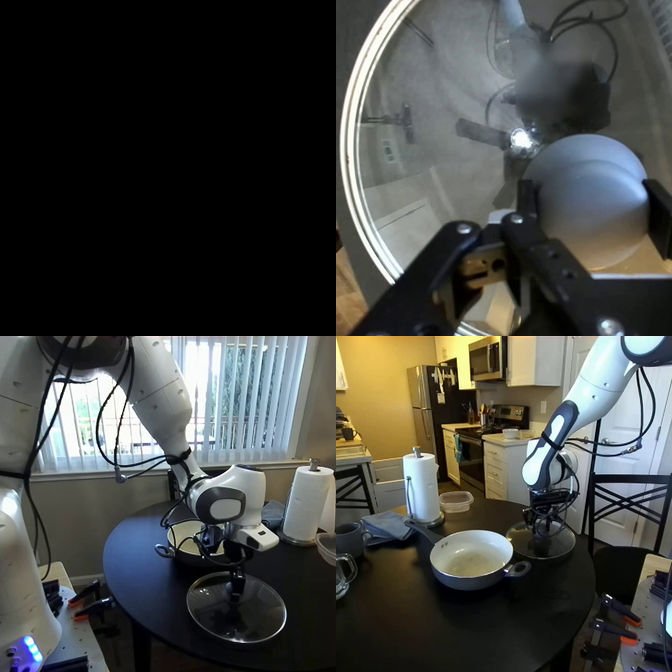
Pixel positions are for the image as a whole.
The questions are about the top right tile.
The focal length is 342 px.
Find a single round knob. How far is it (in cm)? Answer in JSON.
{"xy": [592, 212], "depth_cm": 14.2}
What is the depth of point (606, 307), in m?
0.074
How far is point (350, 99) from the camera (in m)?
0.185
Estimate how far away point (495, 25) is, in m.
0.184
